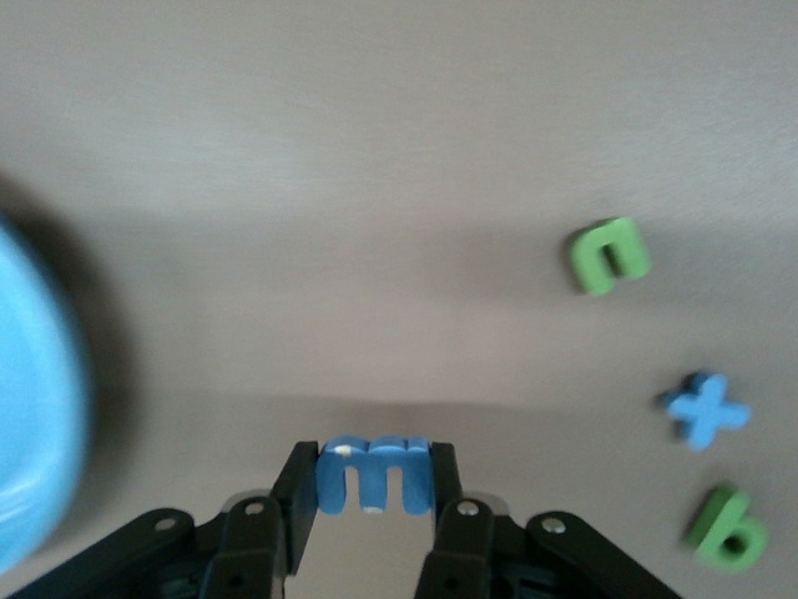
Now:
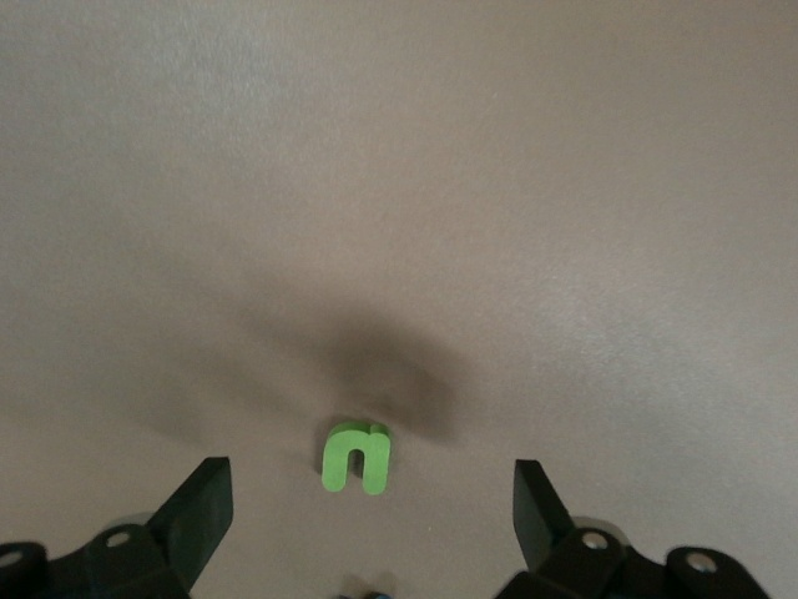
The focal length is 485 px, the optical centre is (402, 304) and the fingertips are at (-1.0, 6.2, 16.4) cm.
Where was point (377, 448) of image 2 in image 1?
[620, 233]
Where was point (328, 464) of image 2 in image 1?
[585, 273]
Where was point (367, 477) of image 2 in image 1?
[627, 263]
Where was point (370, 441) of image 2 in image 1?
[611, 230]
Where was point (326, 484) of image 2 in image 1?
[592, 292]
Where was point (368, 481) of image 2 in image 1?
[630, 266]
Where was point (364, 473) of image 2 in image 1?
[621, 263]
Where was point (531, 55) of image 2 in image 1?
out of view
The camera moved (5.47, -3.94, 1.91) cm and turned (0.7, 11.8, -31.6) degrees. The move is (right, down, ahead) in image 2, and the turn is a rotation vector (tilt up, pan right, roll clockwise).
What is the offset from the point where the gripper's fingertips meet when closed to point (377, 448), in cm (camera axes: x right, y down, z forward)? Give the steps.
In image 1: (620, 233)
Lens distortion: small
Without the rotation = (620, 233) rotated by (-0.7, -11.8, 31.6) degrees = (516, 334)
Parallax in x = 516 - 377 = 139 px
Pixels from centre = 516 - 402 = 114 px
Depth = (focal length * move right - pixels from centre * move ahead) / parallax = (485 * 5.47 - 114 * 1.91) / 139 = (2652.95 - 217.74) / 139 = 2435.21 / 139 = 17.5 cm
Right of the camera = (x - centre x) * depth / focal length = (377 - 402) * 17.5 / 485 = -0.9 cm
Down from the camera = (y - centre y) * depth / focal length = (448 - 304) * 17.5 / 485 = 5.2 cm
Offset = (right, down, depth) - fingertips = (-0.9, 5.2, 17.5) - (-1.0, 6.2, 16.4) = (0.1, -1.0, 1.1) cm
If I closed now, would that point be between the fingertips? maybe
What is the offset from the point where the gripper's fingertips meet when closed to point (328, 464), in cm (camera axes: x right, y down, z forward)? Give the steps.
In image 1: (585, 273)
Lens distortion: small
Without the rotation = (585, 273) rotated by (-0.7, -11.8, 31.6) degrees = (471, 349)
Parallax in x = 471 - 328 = 143 px
Pixels from centre = 471 - 402 = 69 px
Depth = (focal length * move right - pixels from centre * move ahead) / parallax = (485 * 5.47 - 69 * 1.91) / 143 = (2652.95 - 131.79) / 143 = 2521.16 / 143 = 17.6 cm
Right of the camera = (x - centre x) * depth / focal length = (328 - 402) * 17.6 / 485 = -2.7 cm
Down from the camera = (y - centre y) * depth / focal length = (464 - 304) * 17.6 / 485 = 5.8 cm
Offset = (right, down, depth) - fingertips = (-2.7, 5.8, 17.6) - (-1.0, 6.2, 16.4) = (-1.7, -0.4, 1.2) cm
If I closed now, would that point be between the fingertips? maybe
